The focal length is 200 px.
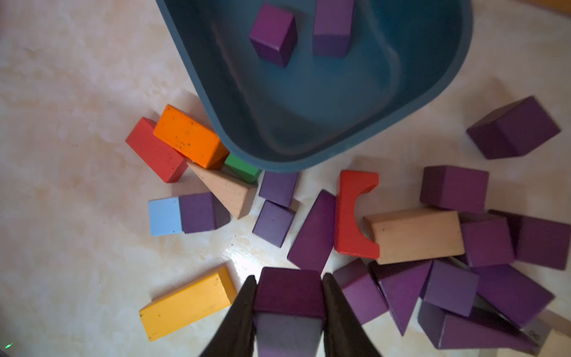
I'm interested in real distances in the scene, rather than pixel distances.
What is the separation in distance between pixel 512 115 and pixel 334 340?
7.16 inches

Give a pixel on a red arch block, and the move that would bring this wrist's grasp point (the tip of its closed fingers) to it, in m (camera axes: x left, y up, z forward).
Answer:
(346, 214), offset (-0.043, 0.022, 0.051)

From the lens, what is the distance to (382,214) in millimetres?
169

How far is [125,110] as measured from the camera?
0.211 m

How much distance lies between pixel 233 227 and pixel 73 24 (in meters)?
0.275

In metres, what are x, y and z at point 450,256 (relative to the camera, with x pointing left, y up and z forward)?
(-0.117, -0.056, 0.143)

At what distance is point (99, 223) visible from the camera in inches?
8.36

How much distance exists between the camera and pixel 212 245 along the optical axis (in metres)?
0.196

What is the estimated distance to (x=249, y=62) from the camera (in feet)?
0.632

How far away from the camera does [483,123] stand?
151 millimetres

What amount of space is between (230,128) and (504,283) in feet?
0.741

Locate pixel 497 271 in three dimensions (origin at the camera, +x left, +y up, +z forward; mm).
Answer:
(-160, -70, 152)

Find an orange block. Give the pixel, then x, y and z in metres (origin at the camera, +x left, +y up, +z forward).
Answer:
(189, 136), at (0.083, 0.029, 0.171)

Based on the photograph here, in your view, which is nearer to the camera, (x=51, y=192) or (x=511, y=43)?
(x=511, y=43)

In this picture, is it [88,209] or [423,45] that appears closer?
[423,45]

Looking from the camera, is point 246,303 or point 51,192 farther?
point 51,192

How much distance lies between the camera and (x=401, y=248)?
14.6 cm

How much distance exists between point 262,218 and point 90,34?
0.267 meters

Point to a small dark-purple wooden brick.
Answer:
[289, 293]

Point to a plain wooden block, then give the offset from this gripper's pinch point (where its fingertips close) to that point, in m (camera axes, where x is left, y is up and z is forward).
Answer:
(417,237), offset (-0.094, 0.007, 0.050)

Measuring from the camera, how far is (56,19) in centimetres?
22.4
